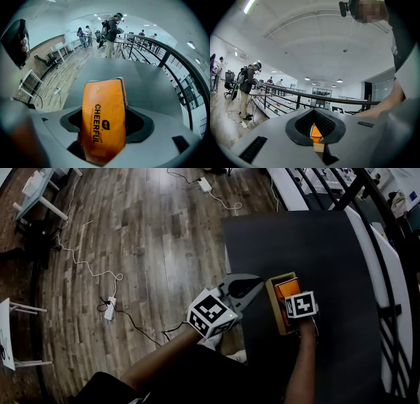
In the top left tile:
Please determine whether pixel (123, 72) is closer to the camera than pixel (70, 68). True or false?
True.
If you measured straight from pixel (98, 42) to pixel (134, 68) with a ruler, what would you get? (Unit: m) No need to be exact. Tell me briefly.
Roughly 3.7m.
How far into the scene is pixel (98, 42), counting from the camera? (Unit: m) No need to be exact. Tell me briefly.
Around 2.8m.
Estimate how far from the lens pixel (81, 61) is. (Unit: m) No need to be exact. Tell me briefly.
It's roughly 2.0m from the lens.
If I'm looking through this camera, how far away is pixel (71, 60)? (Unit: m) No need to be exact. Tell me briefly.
About 2.1m from the camera.
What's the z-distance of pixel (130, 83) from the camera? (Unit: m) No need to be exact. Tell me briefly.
Around 0.3m.
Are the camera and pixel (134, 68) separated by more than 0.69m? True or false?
False.
